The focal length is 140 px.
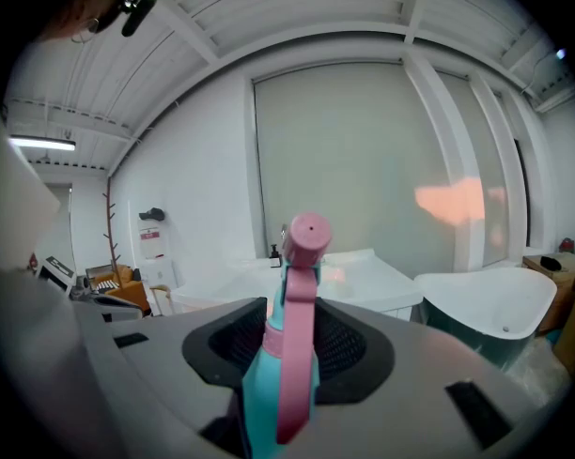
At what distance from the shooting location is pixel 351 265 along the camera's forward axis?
2.411ft

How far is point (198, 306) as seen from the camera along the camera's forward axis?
49.6 centimetres

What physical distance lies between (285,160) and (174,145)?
1324mm

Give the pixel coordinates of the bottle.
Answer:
(290, 367)

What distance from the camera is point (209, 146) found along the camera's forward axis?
1045mm

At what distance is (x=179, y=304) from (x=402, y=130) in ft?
5.942

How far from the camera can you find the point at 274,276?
801 millimetres

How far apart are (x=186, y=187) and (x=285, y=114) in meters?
1.103

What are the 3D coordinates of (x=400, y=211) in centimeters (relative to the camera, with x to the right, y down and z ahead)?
(80.0, -12.7, 83.6)

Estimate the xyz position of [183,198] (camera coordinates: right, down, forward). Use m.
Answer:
(-0.979, -0.291, 1.160)

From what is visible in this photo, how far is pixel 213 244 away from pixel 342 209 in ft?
3.343

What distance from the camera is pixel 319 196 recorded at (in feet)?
3.233

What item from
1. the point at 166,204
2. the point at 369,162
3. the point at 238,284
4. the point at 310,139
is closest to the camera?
the point at 238,284

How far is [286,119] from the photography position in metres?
1.027

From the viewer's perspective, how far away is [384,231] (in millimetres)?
873

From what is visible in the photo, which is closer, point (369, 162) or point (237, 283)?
point (237, 283)

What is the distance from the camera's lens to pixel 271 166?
1075 millimetres

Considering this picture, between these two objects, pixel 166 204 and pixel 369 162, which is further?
pixel 166 204
